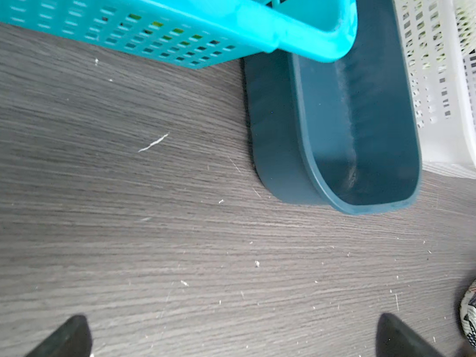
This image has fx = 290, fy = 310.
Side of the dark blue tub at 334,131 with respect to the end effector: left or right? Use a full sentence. Relative to my fingers, the dark blue tub at 334,131 is on my right.
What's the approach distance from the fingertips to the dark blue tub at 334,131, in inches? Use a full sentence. Ignoring sideways offset, the dark blue tub at 334,131 is ahead of the fingertips along the gripper's axis by 8.8 in.
